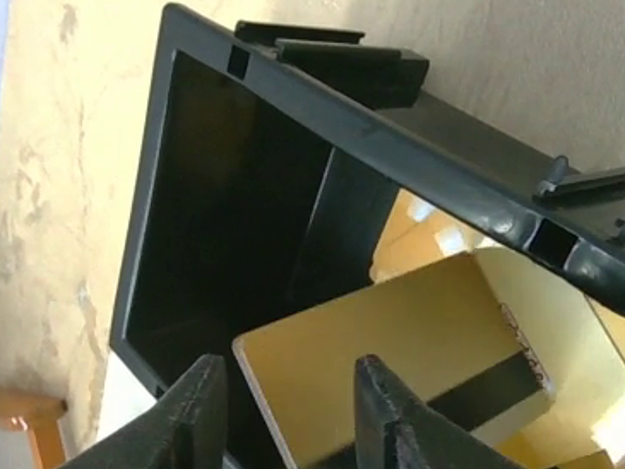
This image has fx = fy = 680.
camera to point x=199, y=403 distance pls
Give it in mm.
112 millimetres

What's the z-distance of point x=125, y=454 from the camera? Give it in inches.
3.5 inches

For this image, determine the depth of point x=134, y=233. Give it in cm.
21.2 centimetres

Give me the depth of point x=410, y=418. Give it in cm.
10.4 centimetres

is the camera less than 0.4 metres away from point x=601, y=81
Yes

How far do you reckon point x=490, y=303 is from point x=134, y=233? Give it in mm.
112 millimetres

